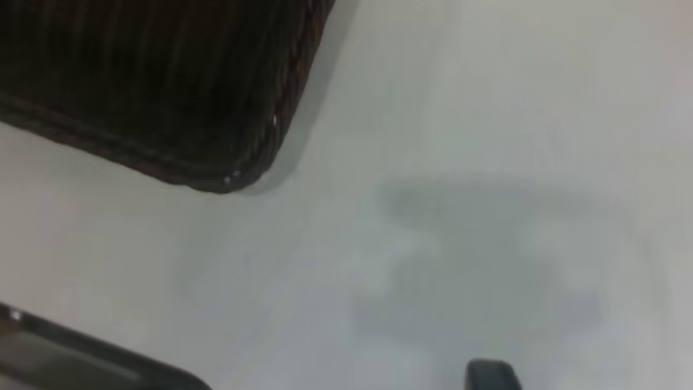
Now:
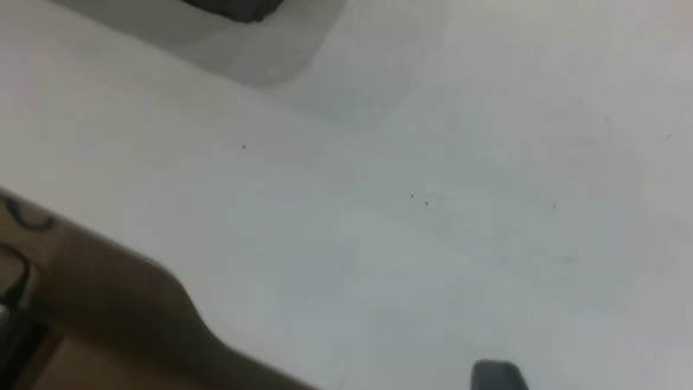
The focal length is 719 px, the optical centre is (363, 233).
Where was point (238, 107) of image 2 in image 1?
[238, 220]
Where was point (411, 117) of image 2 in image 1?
[397, 212]
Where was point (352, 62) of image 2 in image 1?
[337, 160]
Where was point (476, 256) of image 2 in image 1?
[463, 340]
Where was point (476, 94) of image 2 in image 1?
[458, 180]
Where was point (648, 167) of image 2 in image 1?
[622, 239]
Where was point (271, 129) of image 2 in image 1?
[270, 239]
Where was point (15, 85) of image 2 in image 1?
[36, 222]
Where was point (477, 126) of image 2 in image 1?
[460, 214]
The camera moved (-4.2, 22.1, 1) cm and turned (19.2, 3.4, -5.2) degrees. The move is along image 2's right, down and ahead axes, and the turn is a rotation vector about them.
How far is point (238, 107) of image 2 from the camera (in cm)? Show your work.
Match in image 1: (238, 220)
Lens distortion: small
Corrected for the turn = (238, 220) rotated by (-19.2, -3.4, 5.2) degrees = (176, 456)
Disparity in y = 456 - 107 = 349 px
Pixels from centre = 456 - 233 = 223 px
Depth = (focal length · move down - pixels from centre · move ahead) / disparity = (719 · 22.1 - 223 · 1) / 349 = (15889.9 - 223) / 349 = 15666.9 / 349 = 44.9 cm
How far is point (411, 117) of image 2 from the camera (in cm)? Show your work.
Match in image 1: (397, 212)
Lens distortion: small
Corrected for the turn = (397, 212) rotated by (-19.2, -3.4, 5.2) degrees = (345, 461)
Disparity in y = 461 - 117 = 344 px
Pixels from centre = 461 - 233 = 228 px
Depth = (focal length · move down - pixels from centre · move ahead) / disparity = (719 · 22.1 - 228 · 1) / 344 = (15889.9 - 228) / 344 = 15661.9 / 344 = 45.5 cm
